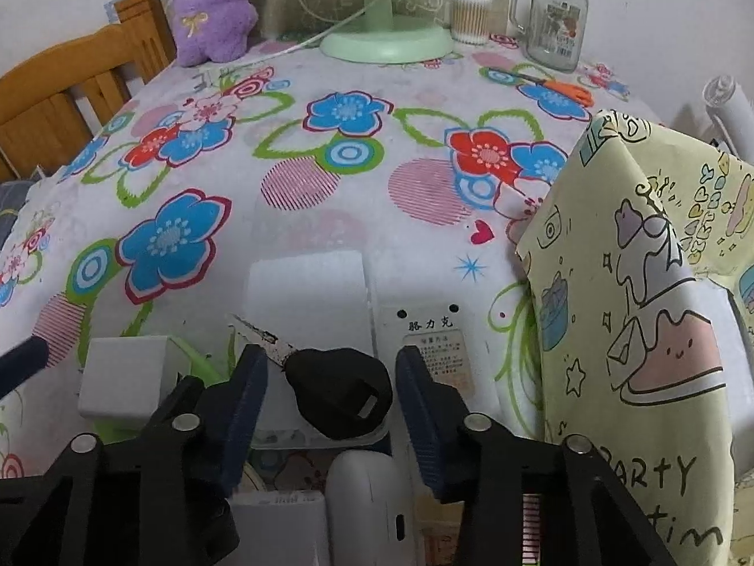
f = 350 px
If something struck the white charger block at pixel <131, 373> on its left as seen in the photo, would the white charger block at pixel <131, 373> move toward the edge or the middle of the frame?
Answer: The middle.
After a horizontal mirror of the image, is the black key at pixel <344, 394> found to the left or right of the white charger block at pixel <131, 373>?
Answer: Left.
